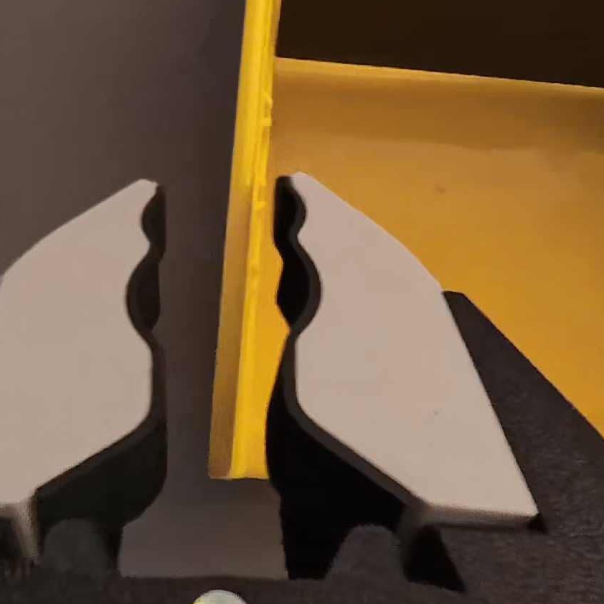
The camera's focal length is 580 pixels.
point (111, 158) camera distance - 0.220 m
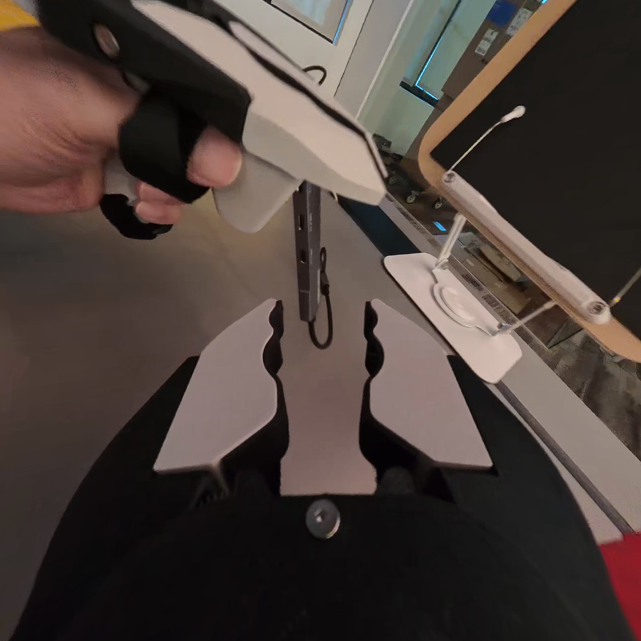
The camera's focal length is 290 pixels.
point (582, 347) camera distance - 2.683 m
